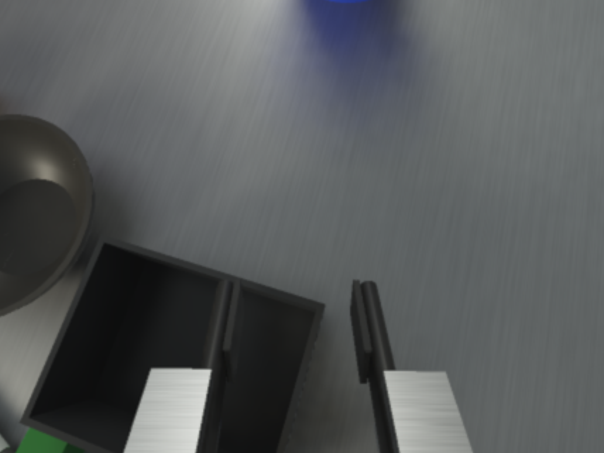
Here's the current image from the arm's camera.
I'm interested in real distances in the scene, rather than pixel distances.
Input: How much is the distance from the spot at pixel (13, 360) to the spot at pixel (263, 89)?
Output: 19.8 centimetres
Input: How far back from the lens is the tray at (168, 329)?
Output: 20.9 centimetres
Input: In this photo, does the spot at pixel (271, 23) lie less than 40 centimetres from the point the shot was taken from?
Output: yes
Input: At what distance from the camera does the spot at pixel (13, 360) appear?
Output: 21.1 centimetres
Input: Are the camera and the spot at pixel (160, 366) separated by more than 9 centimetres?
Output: yes
